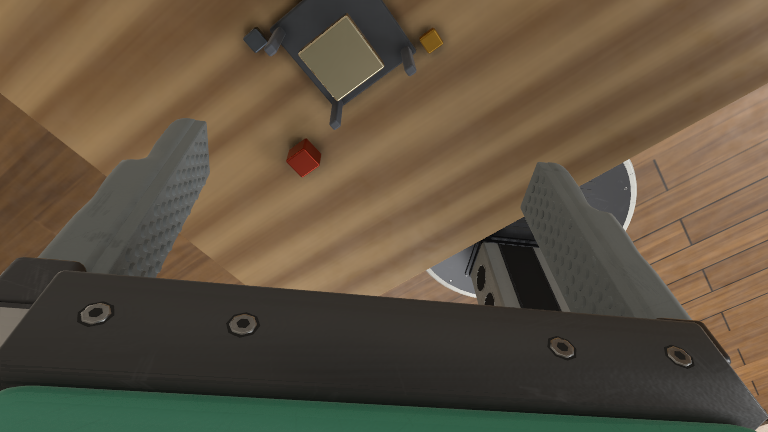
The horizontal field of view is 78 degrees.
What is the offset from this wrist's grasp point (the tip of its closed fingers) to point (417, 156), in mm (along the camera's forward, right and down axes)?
(316, 37, -43)

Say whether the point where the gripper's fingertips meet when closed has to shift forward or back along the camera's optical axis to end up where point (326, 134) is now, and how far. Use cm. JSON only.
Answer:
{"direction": "forward", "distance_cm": 29.8}

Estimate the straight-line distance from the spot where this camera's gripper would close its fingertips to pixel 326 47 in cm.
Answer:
22.4

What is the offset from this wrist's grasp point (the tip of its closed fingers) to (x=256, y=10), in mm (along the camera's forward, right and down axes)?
(230, -103, -154)

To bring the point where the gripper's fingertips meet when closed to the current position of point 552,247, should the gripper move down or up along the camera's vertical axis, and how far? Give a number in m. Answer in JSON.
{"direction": "down", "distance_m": 0.027}

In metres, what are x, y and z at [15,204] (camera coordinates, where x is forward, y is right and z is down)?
(1.443, -1.123, -0.035)

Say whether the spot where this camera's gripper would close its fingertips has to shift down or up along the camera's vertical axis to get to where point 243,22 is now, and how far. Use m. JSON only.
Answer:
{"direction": "up", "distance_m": 0.146}

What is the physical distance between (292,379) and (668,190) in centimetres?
169.5

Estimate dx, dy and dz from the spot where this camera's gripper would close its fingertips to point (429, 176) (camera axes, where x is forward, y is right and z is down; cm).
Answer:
(33.0, 5.1, -2.4)

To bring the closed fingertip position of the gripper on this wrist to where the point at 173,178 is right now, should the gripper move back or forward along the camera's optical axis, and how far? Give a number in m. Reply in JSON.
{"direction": "back", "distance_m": 0.039}

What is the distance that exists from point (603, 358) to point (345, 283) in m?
0.513

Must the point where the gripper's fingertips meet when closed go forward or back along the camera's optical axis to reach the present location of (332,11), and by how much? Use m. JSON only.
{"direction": "forward", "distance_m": 0.225}

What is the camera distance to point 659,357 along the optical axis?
78 mm

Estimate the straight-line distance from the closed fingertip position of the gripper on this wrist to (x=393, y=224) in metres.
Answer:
0.366

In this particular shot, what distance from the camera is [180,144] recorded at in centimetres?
13.7

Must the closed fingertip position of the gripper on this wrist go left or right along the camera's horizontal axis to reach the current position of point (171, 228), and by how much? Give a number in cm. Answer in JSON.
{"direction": "left", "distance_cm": 5.4}

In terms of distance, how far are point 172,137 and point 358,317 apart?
3.68 inches

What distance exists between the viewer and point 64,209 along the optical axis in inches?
57.46

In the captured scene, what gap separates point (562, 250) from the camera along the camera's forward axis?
141 mm

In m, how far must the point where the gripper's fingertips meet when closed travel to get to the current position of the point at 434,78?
0.294
